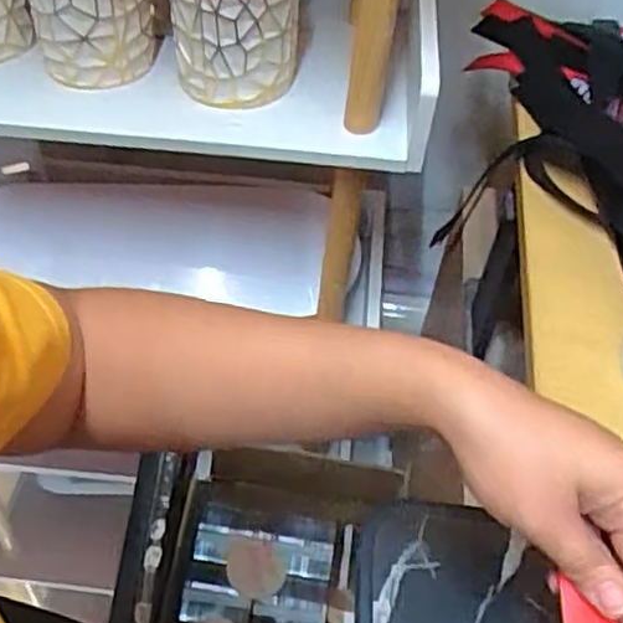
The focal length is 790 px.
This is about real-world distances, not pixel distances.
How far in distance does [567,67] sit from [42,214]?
22.60 inches

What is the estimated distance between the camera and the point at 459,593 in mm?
432

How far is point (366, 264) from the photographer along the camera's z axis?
101.3cm

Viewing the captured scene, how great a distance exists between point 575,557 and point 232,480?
2.386 feet

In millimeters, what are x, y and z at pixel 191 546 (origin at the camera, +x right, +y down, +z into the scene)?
(-156, 304, 1030)

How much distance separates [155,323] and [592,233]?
12.34 inches

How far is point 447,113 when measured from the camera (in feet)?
2.989

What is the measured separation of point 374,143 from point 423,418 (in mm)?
314

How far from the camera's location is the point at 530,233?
53.8 centimetres

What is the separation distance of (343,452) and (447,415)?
57.7 cm

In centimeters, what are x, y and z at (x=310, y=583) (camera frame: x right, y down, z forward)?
(-0.2, 34.1, 101.2)

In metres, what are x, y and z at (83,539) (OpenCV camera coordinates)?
(-0.311, 0.310, 1.074)

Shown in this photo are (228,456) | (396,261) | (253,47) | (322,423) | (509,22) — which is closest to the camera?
(322,423)

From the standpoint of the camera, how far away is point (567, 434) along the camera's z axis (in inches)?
13.67

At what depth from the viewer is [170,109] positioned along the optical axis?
2.106ft

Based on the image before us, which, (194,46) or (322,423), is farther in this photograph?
(194,46)

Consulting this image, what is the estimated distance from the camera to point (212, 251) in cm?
87.9

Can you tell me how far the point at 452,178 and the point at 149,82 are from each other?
0.485 m

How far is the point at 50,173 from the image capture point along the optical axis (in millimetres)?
953

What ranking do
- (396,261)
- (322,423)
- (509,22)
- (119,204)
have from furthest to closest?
(396,261), (119,204), (509,22), (322,423)

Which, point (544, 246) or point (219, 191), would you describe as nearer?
point (544, 246)

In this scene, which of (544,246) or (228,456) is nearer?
(544,246)

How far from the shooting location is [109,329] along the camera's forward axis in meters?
0.393
